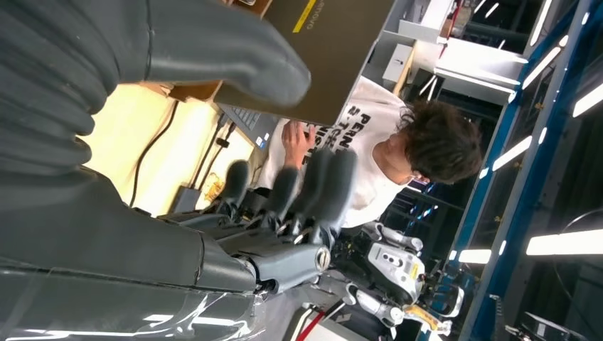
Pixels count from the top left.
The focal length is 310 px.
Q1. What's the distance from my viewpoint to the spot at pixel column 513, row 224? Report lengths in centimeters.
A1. Its depth is about 368.6 centimeters.

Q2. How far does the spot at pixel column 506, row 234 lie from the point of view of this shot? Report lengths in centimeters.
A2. It's about 366.7 centimeters away.

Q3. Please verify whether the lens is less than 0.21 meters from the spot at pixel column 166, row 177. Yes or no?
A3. No.

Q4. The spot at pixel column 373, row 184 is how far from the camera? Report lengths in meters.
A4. That's 0.947 meters.

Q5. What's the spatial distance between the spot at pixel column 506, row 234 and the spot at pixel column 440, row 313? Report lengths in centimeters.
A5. roughly 241.1 centimeters

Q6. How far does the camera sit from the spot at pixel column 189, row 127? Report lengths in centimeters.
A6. I'd estimate 50.8 centimeters.

